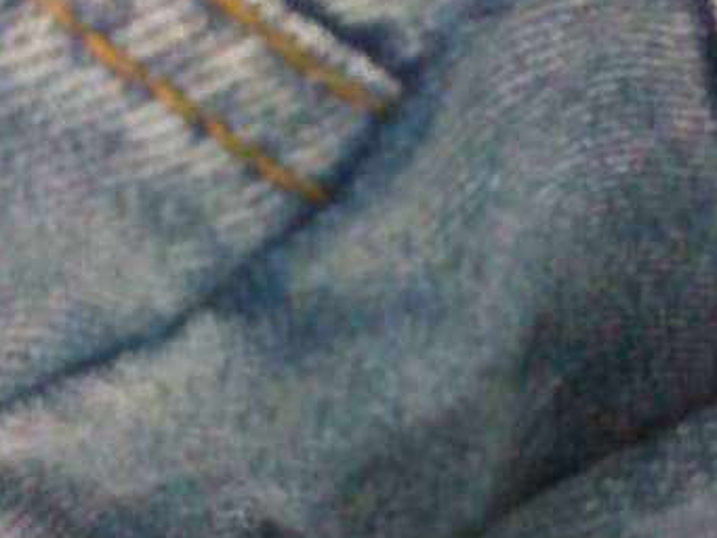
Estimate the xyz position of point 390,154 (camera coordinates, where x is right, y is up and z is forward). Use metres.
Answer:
(0.003, 0.009, 0.107)

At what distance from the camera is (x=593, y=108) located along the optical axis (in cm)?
10.6

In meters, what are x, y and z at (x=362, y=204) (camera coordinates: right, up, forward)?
(0.000, 0.005, 0.107)

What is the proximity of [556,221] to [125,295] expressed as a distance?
0.119 ft

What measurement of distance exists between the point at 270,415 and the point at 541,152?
3.1 centimetres

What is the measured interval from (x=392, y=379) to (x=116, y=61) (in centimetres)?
3.4

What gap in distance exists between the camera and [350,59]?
107mm

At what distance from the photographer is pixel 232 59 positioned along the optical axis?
0.106m

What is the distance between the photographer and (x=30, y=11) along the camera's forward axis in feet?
0.346

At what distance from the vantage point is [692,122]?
0.352 feet

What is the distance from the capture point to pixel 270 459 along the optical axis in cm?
10.8

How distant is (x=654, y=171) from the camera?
0.352ft

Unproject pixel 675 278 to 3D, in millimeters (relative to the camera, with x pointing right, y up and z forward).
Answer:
(27, -1, 110)

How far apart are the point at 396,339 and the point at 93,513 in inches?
1.17

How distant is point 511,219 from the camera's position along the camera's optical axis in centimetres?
10.5

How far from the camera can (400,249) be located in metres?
0.106
